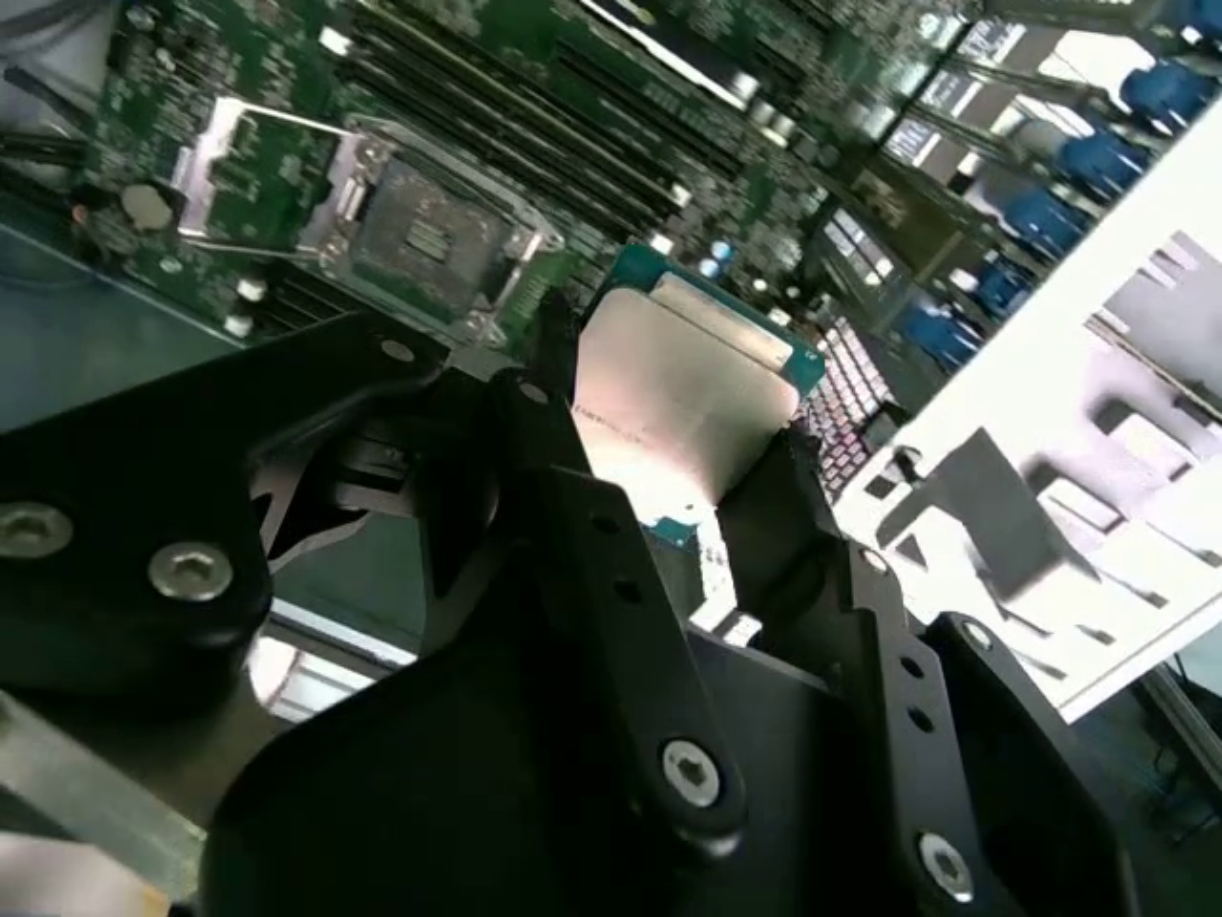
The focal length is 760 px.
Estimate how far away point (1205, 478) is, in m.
0.423
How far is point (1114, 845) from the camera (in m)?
0.079
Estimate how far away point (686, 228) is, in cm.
33.1
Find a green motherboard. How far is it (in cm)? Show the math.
Pixel: (434, 163)
Edges: (84, 176), (823, 176)
Size in the image = 823 - 84 = 739 px
Actual size ≈ 32.2 cm
Depth = focal length * actual size / size in the image = 760 * 32.2 / 739 = 33.1 cm
